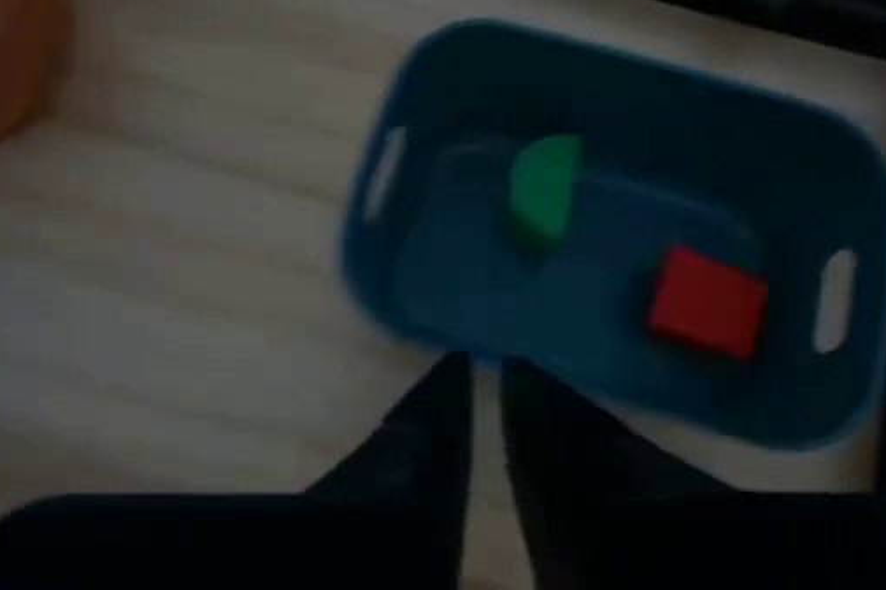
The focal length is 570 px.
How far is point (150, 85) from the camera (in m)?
0.24
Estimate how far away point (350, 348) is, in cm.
21.6
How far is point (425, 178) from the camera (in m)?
0.22
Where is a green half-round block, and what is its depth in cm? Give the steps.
Pixel: (541, 183)
Opposite edges: (531, 239), (551, 136)
Size in pixels = √((551 − 531)² + (239 − 136)²) = 105 px
Actual size ≈ 3.8 cm
Depth = focal length × actual size / size in pixels = 570 × 3.8 / 105 = 20.6 cm
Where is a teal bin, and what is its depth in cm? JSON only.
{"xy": [625, 241], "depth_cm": 22.0}
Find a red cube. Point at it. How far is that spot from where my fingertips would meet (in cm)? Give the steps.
Where the fingertips would meet: pixel (493, 376), depth ≈ 10.9 cm
Red cube: pixel (707, 301), depth ≈ 20.1 cm
Ahead = object depth − fingertip depth = 20.1 − 10.9 = 9.2 cm
Right of the fingertips ≈ 8.5 cm
Down from the fingertips ≈ -1.1 cm
Straight-line distance = √(ahead² + right² + down²) = √(9.2² + 8.5² + (-1.1)²) = 12.6 cm
